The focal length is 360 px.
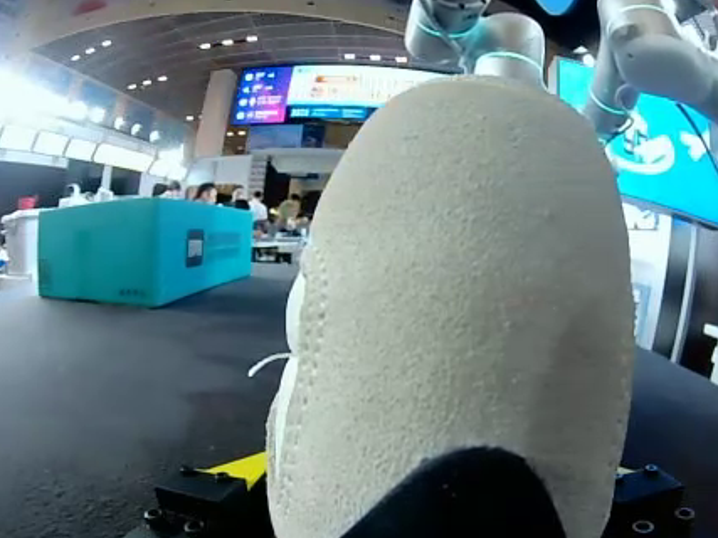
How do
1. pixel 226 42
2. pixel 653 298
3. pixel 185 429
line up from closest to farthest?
pixel 185 429
pixel 653 298
pixel 226 42

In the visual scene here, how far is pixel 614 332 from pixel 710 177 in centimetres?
203.8

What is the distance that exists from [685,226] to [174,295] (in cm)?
217.2

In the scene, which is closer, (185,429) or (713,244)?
(185,429)

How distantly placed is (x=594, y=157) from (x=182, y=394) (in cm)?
23.4

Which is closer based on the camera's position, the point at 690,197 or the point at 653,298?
the point at 690,197

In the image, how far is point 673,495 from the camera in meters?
0.043

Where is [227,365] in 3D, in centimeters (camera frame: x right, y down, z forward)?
(-10.2, 6.9, 25.2)

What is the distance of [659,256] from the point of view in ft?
4.917

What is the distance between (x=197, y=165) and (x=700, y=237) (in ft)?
23.681

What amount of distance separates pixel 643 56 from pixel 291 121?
7025mm

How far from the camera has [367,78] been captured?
6.095m

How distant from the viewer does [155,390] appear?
0.643 feet

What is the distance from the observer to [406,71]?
5.886m

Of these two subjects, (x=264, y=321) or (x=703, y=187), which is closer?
(x=264, y=321)

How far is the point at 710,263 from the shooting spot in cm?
119.3

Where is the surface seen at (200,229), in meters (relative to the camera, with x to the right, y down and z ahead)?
(-0.250, -0.067, 0.521)

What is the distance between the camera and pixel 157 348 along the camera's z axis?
271mm

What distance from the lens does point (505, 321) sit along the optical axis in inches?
1.86

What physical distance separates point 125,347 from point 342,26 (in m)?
6.338

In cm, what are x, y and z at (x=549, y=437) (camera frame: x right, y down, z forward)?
(2.8, 2.5, 4.3)

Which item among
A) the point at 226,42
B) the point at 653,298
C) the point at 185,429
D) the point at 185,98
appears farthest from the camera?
the point at 185,98

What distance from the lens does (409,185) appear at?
0.180 ft
